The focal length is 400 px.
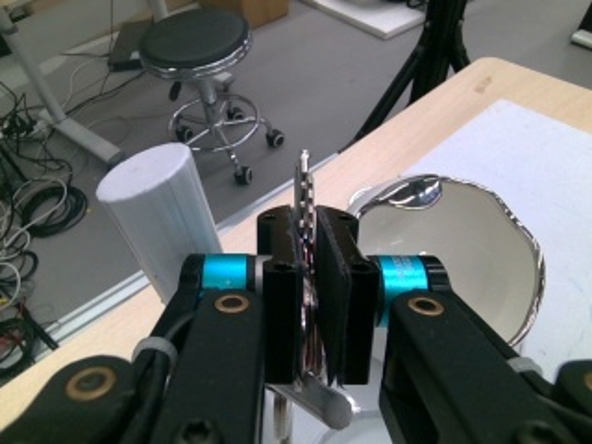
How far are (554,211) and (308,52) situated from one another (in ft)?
5.54

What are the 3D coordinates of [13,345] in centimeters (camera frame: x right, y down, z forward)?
(-73.1, 32.0, 98.0)

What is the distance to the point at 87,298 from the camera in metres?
1.09

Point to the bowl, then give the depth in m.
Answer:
(465, 250), 0.298 m

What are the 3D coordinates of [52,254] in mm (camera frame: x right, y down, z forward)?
(-758, 101, 1192)

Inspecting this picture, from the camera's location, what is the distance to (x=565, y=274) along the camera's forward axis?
1.155ft

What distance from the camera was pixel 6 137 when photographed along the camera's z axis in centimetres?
151.5

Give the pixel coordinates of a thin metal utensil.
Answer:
[304,189]

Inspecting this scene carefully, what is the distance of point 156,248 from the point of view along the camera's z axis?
8.2 cm

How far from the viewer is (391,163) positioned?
47.0cm

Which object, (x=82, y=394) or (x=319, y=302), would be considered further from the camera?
(x=319, y=302)

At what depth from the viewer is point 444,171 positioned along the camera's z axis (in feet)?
1.43

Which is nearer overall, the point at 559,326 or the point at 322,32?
the point at 559,326

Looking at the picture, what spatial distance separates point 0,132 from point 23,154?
17.4cm

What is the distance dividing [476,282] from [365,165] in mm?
211

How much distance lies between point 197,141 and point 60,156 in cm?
55.2

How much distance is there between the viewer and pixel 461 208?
0.941 ft

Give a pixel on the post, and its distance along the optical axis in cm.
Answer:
(150, 213), 7.4 cm

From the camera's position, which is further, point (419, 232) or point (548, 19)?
point (548, 19)

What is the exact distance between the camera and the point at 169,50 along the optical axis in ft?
3.38
